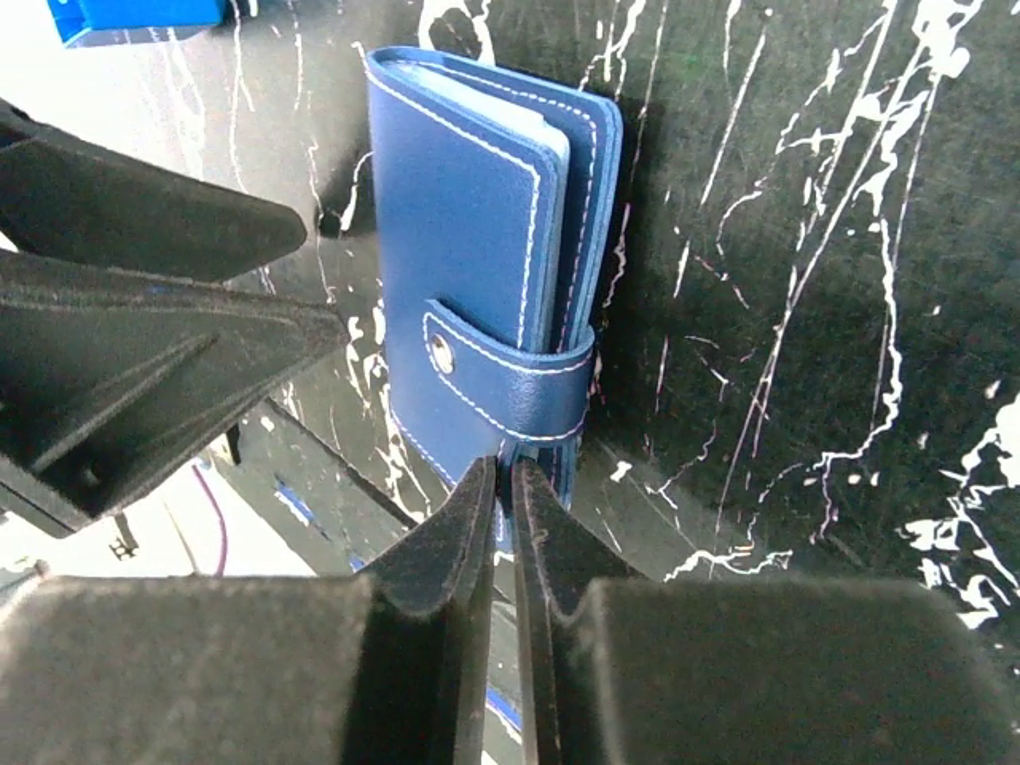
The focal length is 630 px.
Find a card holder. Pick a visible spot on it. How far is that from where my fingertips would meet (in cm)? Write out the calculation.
Where the fingertips would meet: at (504, 472), depth ~ 14.9 cm
Card holder: at (494, 160), depth ~ 10.9 cm
Ahead = object depth - fingertip depth = 10.9 - 14.9 = -4.0 cm
Right of the fingertips ~ -0.1 cm
Down from the fingertips ~ -6.0 cm
Distance = sqrt(ahead**2 + right**2 + down**2) = sqrt((-4.0)**2 + (-0.1)**2 + (-6.0)**2) = 7.2 cm
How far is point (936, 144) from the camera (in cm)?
8.9
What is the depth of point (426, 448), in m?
0.180
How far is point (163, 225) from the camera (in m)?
0.195
